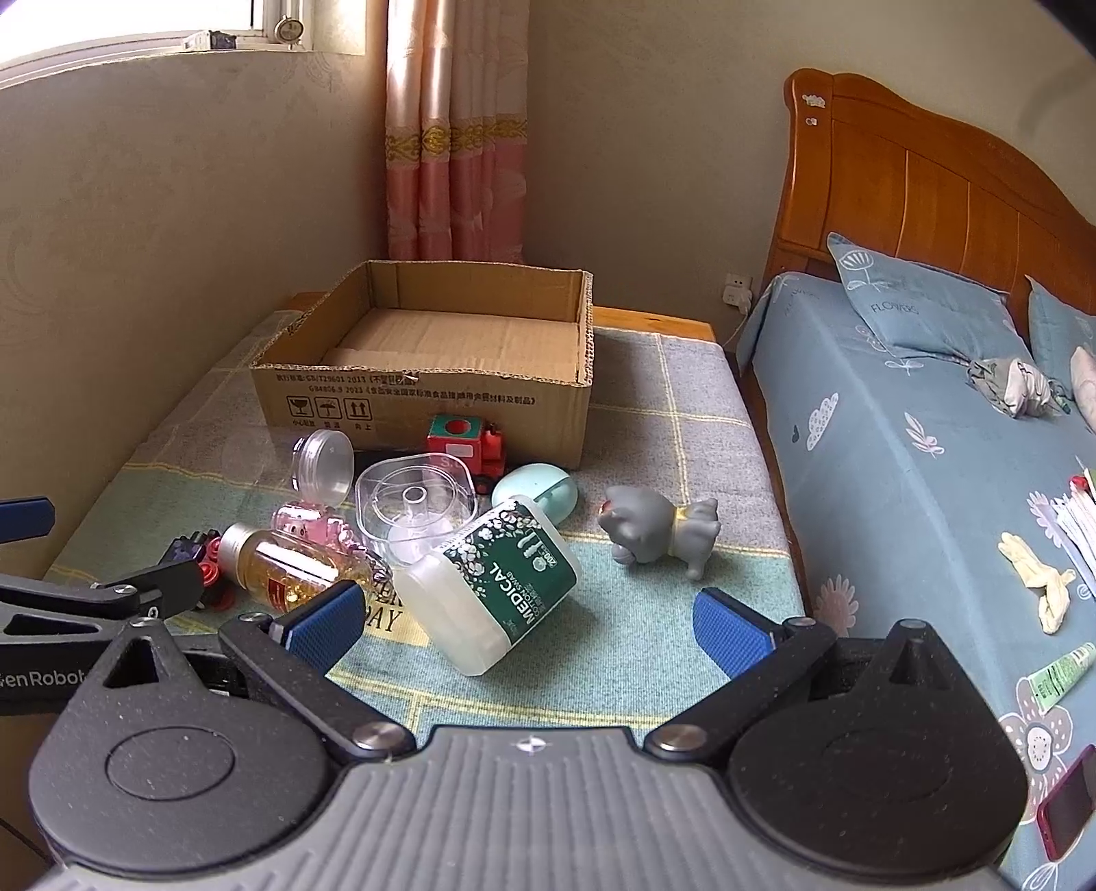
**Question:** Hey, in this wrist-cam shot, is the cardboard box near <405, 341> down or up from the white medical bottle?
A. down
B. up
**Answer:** B

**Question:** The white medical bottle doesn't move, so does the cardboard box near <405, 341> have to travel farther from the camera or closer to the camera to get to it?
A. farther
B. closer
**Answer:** B

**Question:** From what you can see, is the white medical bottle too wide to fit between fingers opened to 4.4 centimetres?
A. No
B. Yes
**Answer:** B

